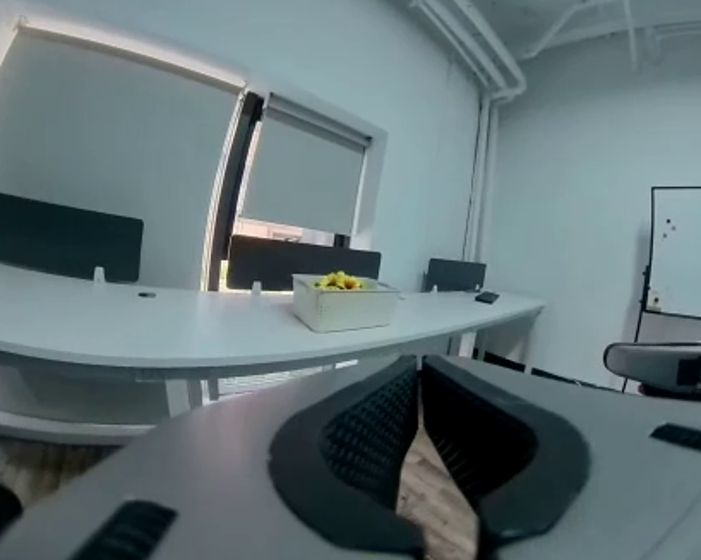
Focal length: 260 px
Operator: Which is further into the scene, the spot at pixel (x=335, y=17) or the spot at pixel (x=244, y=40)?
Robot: spot at pixel (x=335, y=17)
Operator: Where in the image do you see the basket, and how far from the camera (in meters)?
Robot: (x=347, y=303), 0.86 m
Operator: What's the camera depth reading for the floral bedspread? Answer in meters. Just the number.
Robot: Floral bedspread not visible.
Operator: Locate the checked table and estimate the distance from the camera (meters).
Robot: Not in this picture.
